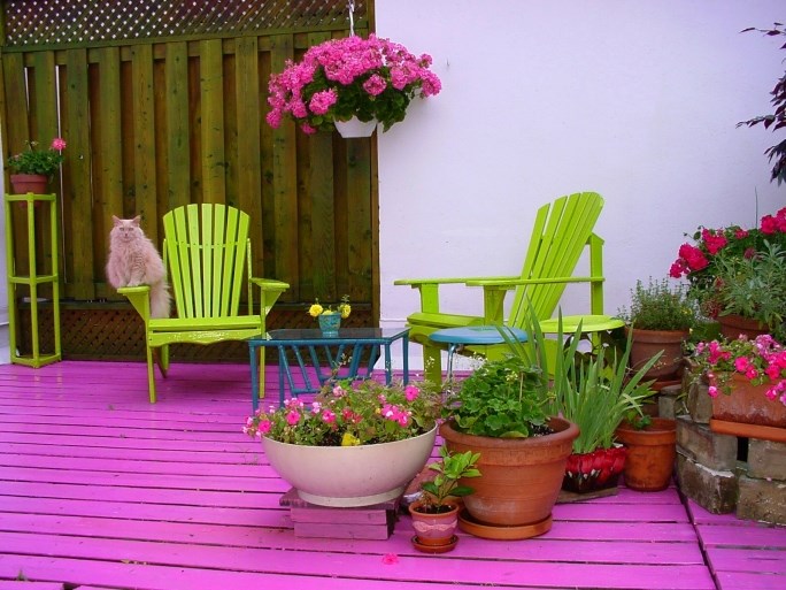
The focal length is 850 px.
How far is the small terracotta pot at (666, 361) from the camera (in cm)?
316.0
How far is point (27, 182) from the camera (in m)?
5.20
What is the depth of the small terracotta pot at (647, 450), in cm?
273.4
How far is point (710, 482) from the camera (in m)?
2.50
